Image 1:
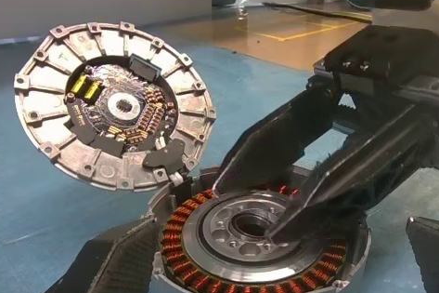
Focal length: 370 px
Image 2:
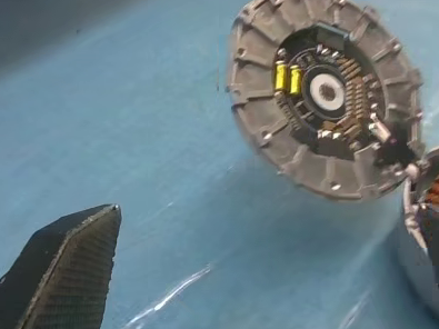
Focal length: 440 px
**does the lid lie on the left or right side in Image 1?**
Left.

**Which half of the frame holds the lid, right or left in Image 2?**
Right.

